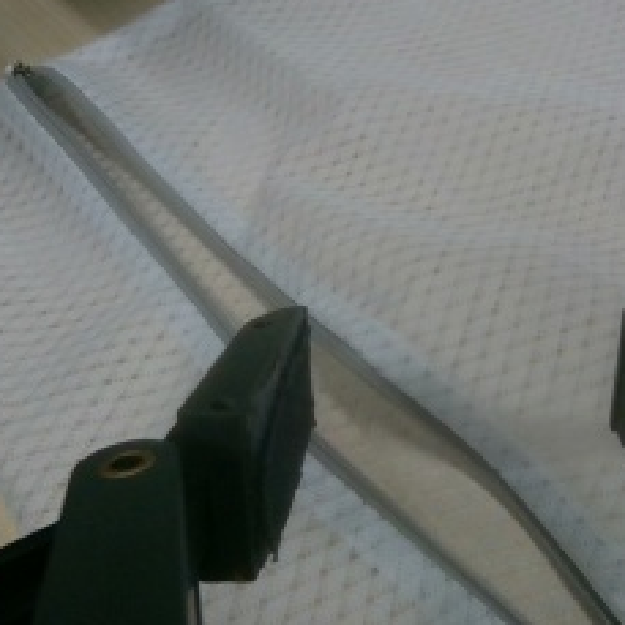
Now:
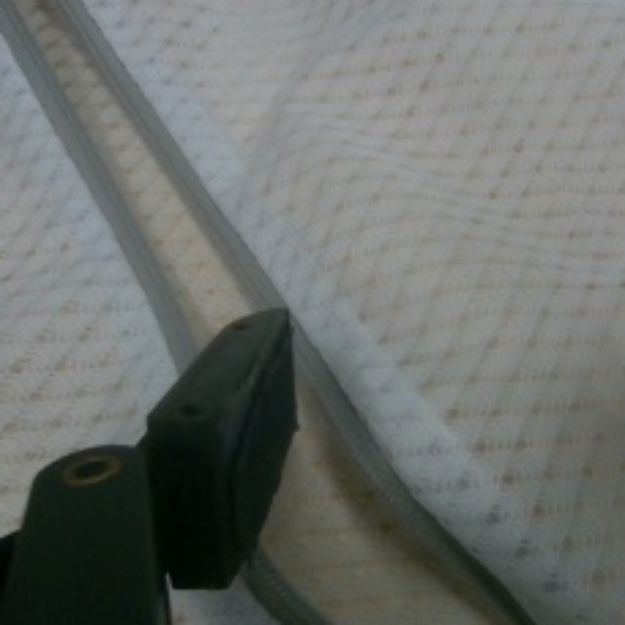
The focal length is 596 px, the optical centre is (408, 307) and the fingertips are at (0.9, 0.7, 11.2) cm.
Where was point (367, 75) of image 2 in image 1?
[318, 156]
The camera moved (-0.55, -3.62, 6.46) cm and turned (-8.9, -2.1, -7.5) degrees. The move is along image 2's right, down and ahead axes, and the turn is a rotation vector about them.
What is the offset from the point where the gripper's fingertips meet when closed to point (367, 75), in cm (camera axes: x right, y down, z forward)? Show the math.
Match in image 1: (318, 156)
Lens distortion: small
With the camera's turn undone = (318, 156) rotated by (8.9, 2.1, 7.5) degrees = (364, 44)
Shift in y = 44 - 75 = -31 px
Pixels from centre = 44 - 307 = -263 px
Depth = (focal length * move down - pixels from centre * move ahead) / shift = (596 * (-3.62) - (-263) * 6.46) / (-31) = (-2157.52 - (-1698.98)) / (-31) = -458.54 / (-31) = 14.8 cm
Right of the camera = (x - centre x) * depth / focal length = (367 - 408) * 14.8 / 596 = -1.0 cm
Down from the camera = (y - centre y) * depth / focal length = (75 - 307) * 14.8 / 596 = -5.8 cm
From the fingertips = (right, down, depth) - fingertips = (-1.0, -5.8, 14.8) - (0.9, 0.7, 11.2) = (-1.9, -6.5, 3.6) cm
Would the fingertips close on that exact spot? no
